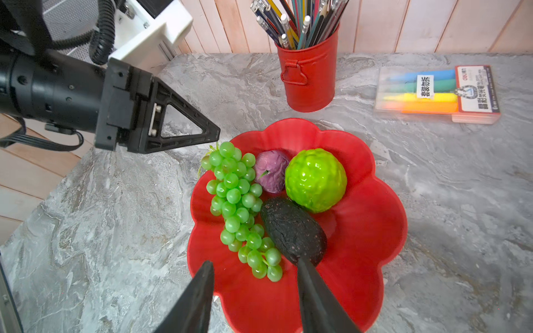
One statement says the red scalloped fruit bowl seen at (x=375, y=230) is right of the image centre; another says it is left. Which should be rejected, the second or the first?
The second.
Suppose the image is cut down the middle and the two halves trade places. Would the part of the red scalloped fruit bowl seen at (x=375, y=230) then sit in the left-hand half?
Yes.
